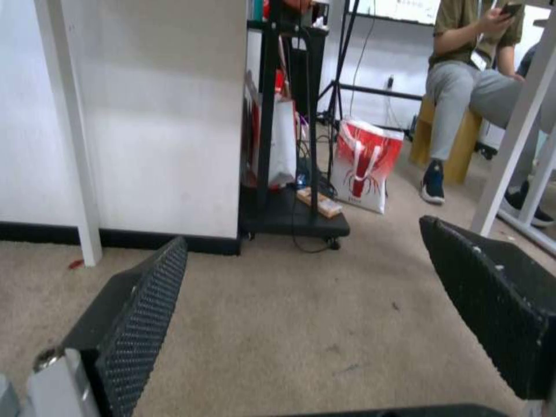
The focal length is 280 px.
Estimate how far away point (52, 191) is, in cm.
82.7
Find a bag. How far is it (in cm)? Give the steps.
Location: (368, 149)
Edges: (334, 157), (389, 172)
Size in pixels = sqrt((389 - 334)^2 + (172 - 157)^2) = 57 px
Real size ≈ 25.9 cm
Distance from the camera = focal length * real size / size in pixels = 280 * 25.9 / 57 = 127.2 cm
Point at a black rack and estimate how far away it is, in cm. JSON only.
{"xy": [267, 212], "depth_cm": 105.1}
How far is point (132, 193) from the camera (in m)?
0.851
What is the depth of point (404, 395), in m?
0.633
